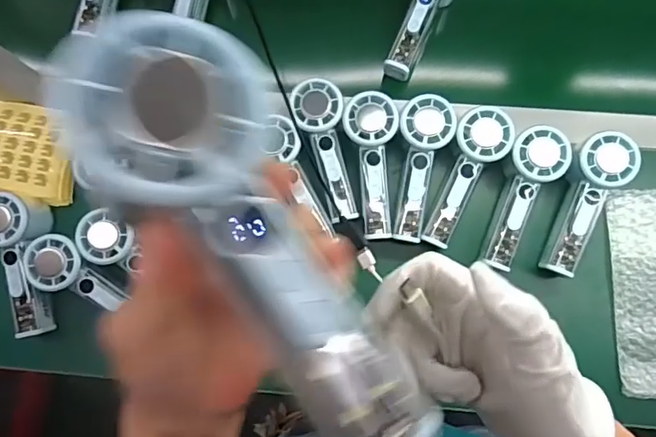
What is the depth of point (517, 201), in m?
0.515
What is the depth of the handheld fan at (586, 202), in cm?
52.4
